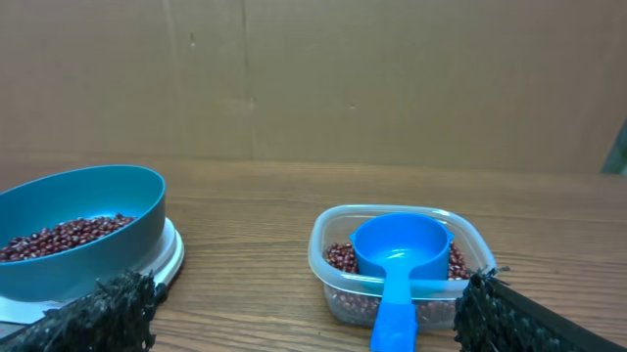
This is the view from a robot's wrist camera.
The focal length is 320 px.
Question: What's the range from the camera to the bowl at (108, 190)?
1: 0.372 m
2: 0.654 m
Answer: 1

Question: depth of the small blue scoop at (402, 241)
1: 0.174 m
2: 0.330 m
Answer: 2

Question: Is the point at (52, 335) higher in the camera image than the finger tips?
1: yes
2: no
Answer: 2

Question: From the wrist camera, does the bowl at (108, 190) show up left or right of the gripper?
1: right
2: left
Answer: 2

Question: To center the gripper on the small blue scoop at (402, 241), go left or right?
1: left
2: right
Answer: 2

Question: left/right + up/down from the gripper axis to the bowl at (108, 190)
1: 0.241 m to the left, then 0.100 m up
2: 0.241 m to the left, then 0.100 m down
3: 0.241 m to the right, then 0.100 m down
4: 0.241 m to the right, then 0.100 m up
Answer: 2

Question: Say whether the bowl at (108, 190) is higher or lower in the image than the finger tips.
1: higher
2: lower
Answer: 1

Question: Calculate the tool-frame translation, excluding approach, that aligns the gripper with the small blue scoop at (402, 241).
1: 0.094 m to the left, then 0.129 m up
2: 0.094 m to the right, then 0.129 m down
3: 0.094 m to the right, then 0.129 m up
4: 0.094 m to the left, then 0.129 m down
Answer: 2

